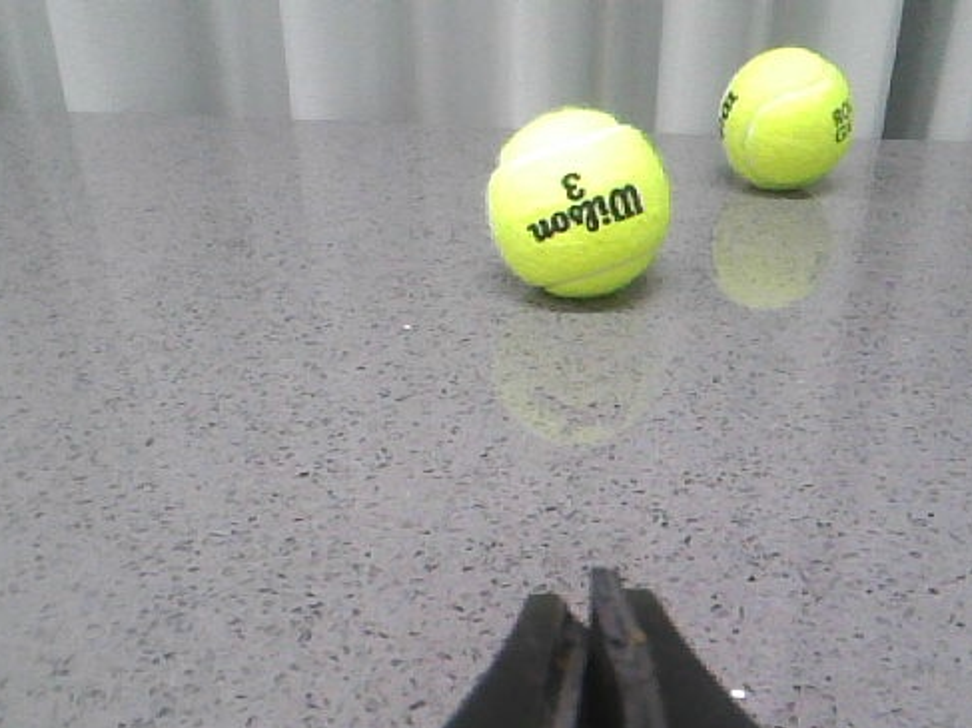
The width of the tennis ball is 7 cm.
In this image, the depth of the tennis ball is roughly 34 cm.
